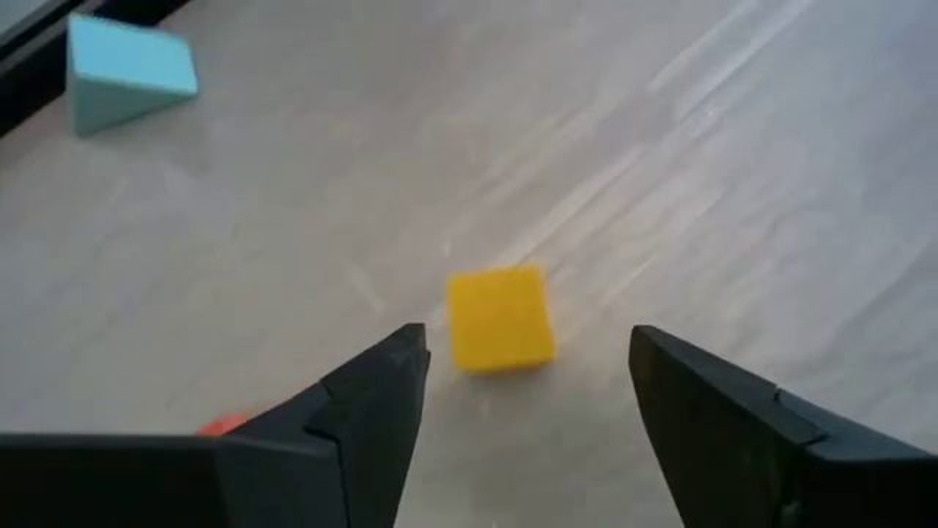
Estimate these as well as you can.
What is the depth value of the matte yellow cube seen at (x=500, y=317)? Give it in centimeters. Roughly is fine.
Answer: About 15 cm
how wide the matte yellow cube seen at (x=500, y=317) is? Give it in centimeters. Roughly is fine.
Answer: About 3 cm
